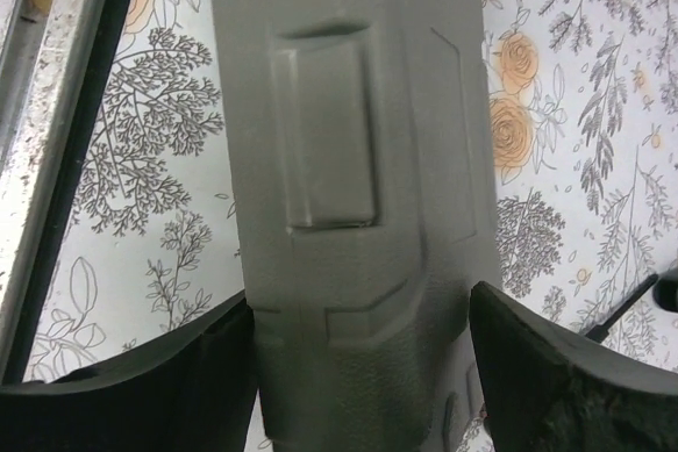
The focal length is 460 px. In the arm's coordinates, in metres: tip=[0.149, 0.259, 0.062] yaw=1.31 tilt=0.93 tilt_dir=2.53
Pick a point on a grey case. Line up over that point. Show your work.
Grey case: at (352, 72)
Where the gripper would land: (369, 292)
Error right in the image: about -0.025 m
Error up in the image: about 0.053 m
Image right, in the arm's axes = (cos(yaw), sin(yaw)) = (cos(1.31), sin(1.31)) = (0.258, 0.966)
Image up, in the arm's axes = (-sin(yaw), cos(yaw)) = (-0.966, 0.258)
Move = error right * image right + error up * image up = -0.025 * (0.258, 0.966) + 0.053 * (-0.966, 0.258) = (-0.058, -0.010) m
New position = tip + move = (0.149, 0.259) + (-0.058, -0.010) = (0.091, 0.249) m
Length of the move = sqrt((-0.058)^2 + (-0.010)^2) = 0.059 m
Lined up already (within 0.02 m)? 0.059 >= 0.02, so no
